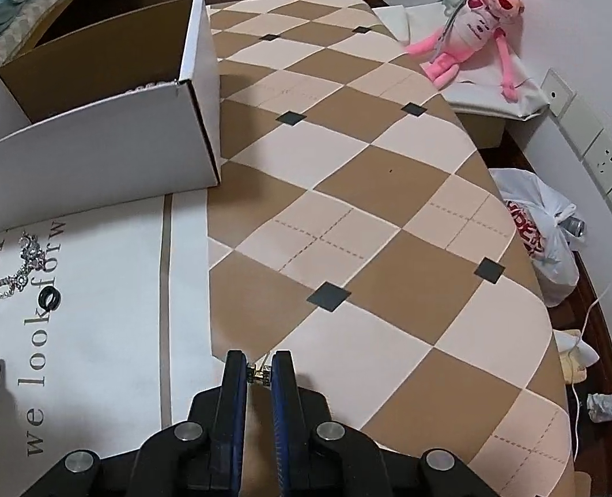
Is the spot at [154, 15] more than 5.3 inches from where the picture was taken? Answer in JSON. -> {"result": true}
From where this photo was taken, how far away is the spot at [226, 402] in inches? Answer in JSON. -> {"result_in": 3.2}
Measure how far the spot at [475, 338] and the spot at [226, 402] are from each other. (in inches) Answer in JSON. -> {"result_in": 4.7}
Quick one: depth of the spot at [276, 473] in inches? Answer in JSON. -> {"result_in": 4.7}
What distance separates the spot at [276, 473] from the spot at [287, 105] in inches? Answer in JSON. -> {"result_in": 8.3}
